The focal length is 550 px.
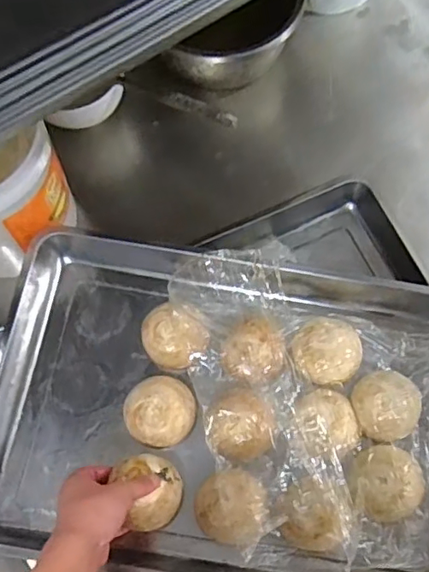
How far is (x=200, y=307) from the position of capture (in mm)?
720

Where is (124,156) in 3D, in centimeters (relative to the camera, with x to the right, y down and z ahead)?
(-13.7, -19.3, 94.9)

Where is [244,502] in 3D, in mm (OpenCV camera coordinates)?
(34, 248, 597)

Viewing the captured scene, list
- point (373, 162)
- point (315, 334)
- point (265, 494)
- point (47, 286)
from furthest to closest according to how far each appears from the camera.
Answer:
point (373, 162) → point (47, 286) → point (315, 334) → point (265, 494)

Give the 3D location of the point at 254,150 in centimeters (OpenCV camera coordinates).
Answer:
(6.5, -19.9, 90.1)

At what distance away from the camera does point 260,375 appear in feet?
2.164

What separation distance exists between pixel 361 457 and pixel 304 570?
0.496 ft

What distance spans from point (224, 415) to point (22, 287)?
30.2cm

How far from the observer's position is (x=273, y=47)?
0.898 metres

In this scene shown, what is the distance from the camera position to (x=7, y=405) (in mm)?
687

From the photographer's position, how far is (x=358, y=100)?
94.7 cm

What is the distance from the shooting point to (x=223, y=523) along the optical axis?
58.8cm

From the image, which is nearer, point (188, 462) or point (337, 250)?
point (188, 462)

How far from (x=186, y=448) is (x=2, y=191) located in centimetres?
37.1

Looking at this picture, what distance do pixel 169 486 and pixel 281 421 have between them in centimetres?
15.0

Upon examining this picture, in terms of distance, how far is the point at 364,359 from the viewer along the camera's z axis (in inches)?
27.35

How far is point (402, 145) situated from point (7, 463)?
29.07 inches

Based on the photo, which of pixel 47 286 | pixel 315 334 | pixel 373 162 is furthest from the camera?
pixel 373 162

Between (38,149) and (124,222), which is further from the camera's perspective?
(124,222)

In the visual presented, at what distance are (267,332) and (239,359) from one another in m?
0.050

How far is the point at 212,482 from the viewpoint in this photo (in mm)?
616

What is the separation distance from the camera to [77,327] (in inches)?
29.43

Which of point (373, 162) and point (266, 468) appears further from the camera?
point (373, 162)
